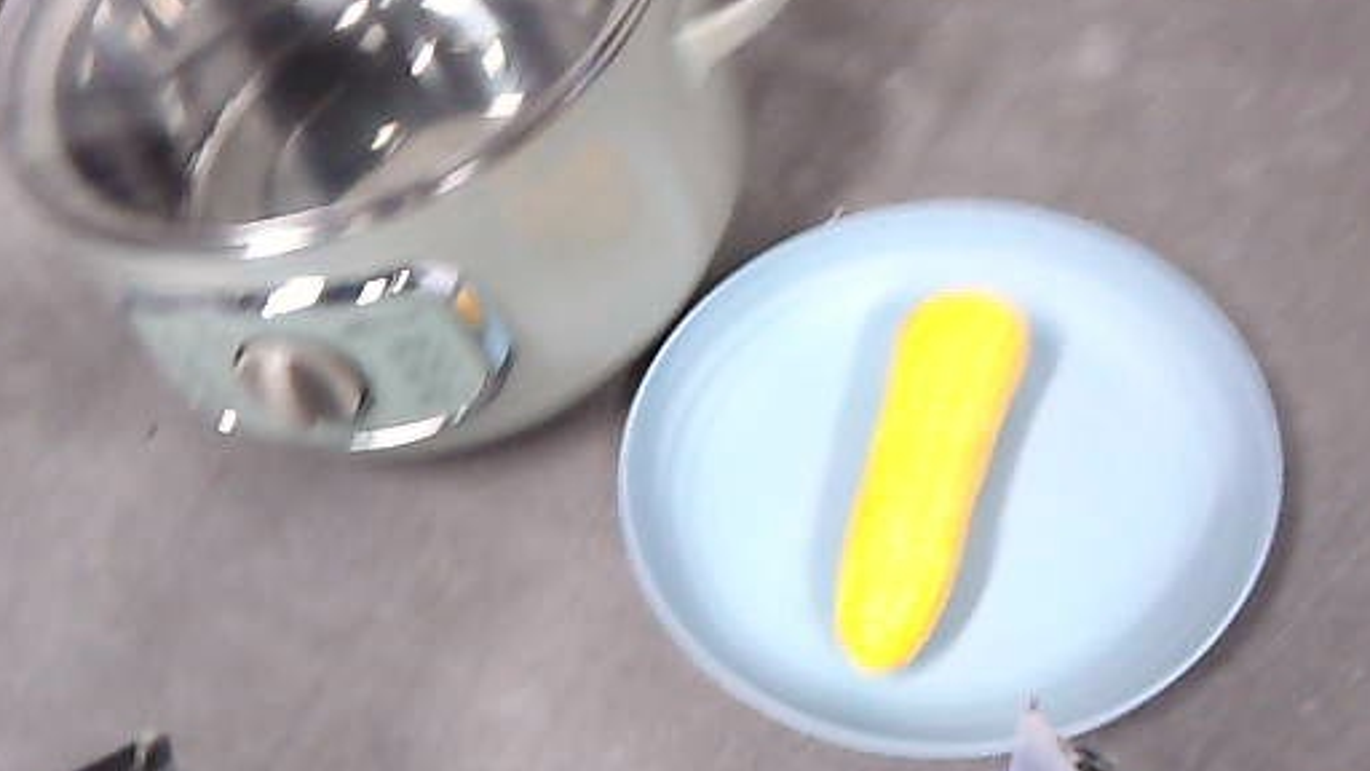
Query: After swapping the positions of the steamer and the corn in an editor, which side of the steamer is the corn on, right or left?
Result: left
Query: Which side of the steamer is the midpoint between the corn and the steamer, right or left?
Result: right
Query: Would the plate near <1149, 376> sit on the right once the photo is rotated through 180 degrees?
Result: no
